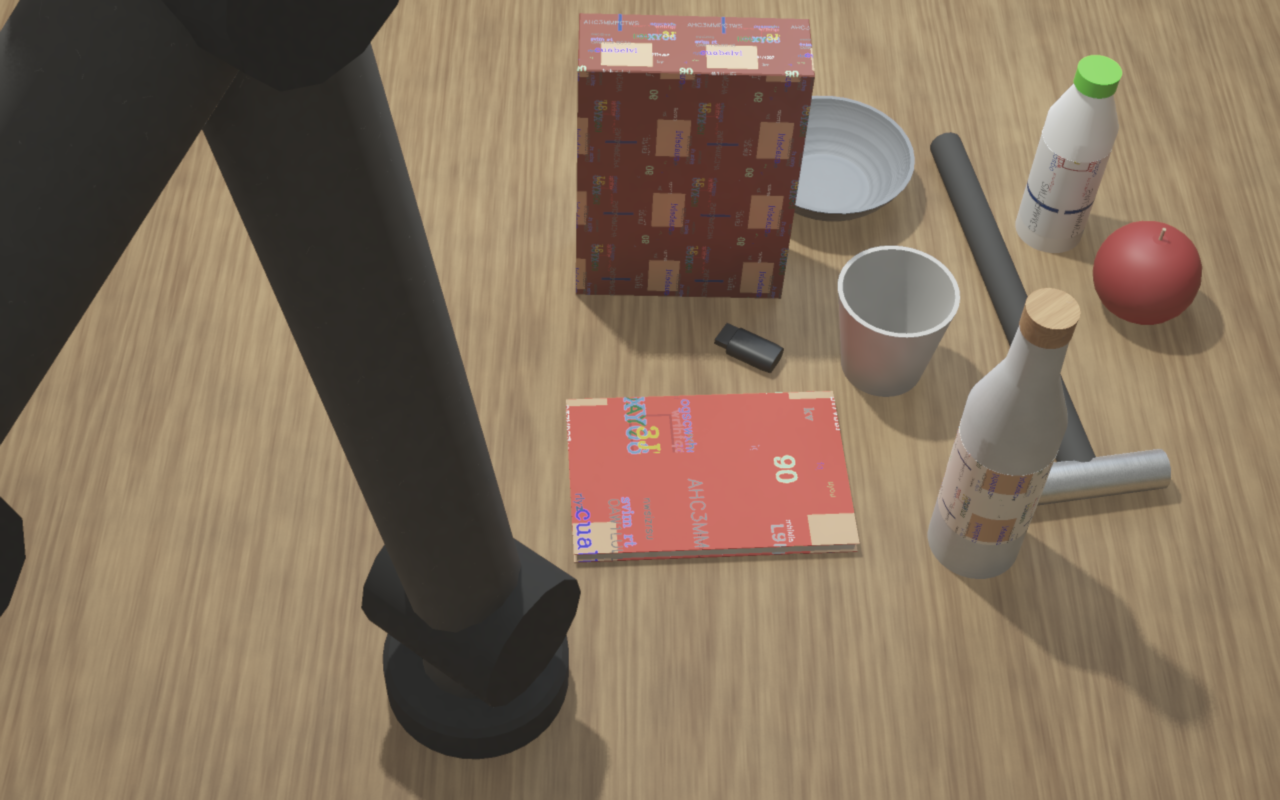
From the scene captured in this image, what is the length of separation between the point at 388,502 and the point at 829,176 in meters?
0.622

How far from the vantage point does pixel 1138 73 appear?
1.414 m

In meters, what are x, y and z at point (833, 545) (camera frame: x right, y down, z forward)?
(0.125, 0.094, 1.108)

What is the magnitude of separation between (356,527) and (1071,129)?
0.563 meters

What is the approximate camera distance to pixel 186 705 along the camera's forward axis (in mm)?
1028

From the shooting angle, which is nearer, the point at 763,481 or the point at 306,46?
the point at 306,46

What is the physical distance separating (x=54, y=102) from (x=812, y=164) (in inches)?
35.01

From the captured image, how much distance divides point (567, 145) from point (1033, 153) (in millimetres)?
368

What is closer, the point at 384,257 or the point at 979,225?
the point at 384,257

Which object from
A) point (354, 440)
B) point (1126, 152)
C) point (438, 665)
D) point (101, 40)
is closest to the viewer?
point (101, 40)

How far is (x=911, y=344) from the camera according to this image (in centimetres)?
113.3

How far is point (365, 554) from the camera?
1.098 m

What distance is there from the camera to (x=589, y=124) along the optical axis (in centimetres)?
111.0

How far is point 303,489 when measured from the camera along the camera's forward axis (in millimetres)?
1127

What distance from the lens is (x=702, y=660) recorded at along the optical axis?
3.475 feet

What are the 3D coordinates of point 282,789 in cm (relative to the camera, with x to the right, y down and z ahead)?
(-20.8, 22.7, 99.7)

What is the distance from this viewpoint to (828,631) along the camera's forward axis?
107.5 centimetres

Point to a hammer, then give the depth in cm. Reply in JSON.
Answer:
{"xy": [1008, 303], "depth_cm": 122.0}
